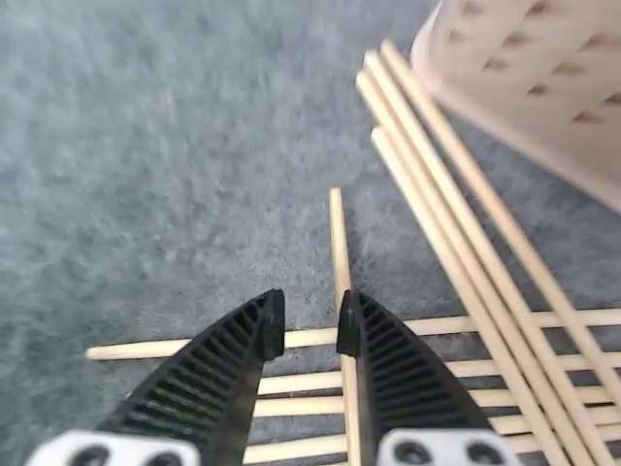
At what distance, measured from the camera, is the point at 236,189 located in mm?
176

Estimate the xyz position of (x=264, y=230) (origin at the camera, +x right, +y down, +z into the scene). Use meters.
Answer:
(-0.016, 0.001, 0.174)

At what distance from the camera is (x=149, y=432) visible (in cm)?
8.0

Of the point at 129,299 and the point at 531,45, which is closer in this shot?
the point at 531,45

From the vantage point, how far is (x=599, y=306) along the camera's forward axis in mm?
165

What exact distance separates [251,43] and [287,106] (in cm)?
3.0

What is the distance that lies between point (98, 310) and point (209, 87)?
3.90 inches

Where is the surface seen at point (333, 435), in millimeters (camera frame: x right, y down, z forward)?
(10, 78, 167)

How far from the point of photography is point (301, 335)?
16.7 centimetres

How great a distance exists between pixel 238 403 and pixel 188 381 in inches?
0.46

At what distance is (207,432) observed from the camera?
0.265ft

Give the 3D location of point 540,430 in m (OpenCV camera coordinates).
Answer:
(0.086, 0.073, 0.161)

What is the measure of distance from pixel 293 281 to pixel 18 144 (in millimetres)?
126

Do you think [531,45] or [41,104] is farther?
[41,104]

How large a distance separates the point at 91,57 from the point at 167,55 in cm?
3.2

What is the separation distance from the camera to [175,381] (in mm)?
94

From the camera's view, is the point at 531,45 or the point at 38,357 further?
the point at 38,357

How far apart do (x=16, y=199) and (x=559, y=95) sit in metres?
0.20

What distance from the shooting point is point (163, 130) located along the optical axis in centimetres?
17.8

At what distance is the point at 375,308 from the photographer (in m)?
0.12

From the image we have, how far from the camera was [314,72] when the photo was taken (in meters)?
0.18
